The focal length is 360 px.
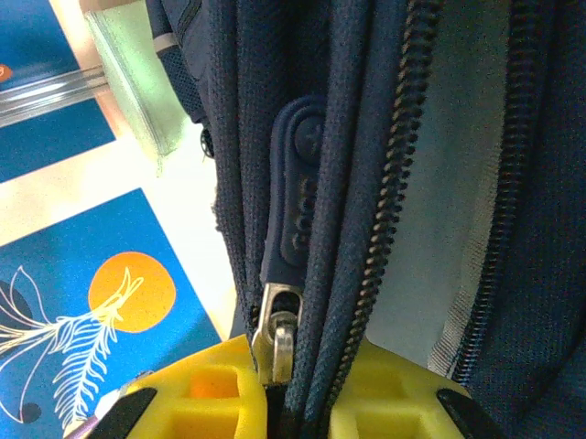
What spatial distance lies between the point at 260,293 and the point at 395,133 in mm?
36

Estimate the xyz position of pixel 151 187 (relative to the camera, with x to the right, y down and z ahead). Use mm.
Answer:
(-290, -63, 749)

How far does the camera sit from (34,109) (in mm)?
684

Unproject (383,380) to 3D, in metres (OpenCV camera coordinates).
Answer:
(0.018, 0.032, 0.070)

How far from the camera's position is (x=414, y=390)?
0.208ft

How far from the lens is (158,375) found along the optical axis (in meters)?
0.067

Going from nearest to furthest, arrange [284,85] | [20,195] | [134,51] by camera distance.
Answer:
[284,85] → [134,51] → [20,195]

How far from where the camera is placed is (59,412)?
657mm

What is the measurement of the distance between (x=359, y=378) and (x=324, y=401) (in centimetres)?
1.1

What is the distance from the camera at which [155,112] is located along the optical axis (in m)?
0.502

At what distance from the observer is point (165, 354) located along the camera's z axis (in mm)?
726

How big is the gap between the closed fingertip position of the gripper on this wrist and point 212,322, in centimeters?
71.5

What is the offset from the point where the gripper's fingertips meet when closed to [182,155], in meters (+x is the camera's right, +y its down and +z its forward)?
(-0.179, -0.139, 0.499)

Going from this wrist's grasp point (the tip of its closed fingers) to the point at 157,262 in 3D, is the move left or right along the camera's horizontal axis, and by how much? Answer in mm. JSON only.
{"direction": "left", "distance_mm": 274}

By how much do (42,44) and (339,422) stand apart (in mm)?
740

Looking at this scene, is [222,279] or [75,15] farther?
[222,279]

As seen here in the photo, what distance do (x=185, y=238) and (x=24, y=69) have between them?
1.350ft

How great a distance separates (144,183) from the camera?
2.444ft

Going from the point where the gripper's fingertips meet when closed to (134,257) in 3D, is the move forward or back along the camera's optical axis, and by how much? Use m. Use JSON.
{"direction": "forward", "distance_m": 0.632}

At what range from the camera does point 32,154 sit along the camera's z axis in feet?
2.244

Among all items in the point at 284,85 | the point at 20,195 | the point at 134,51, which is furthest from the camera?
the point at 20,195

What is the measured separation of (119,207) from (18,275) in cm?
21.4

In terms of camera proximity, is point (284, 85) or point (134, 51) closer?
point (284, 85)

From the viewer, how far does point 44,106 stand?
0.692 meters

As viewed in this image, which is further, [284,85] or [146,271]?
[146,271]

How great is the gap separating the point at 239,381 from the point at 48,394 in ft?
2.588

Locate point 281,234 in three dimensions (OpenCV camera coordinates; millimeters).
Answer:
(-1, 3, 61)
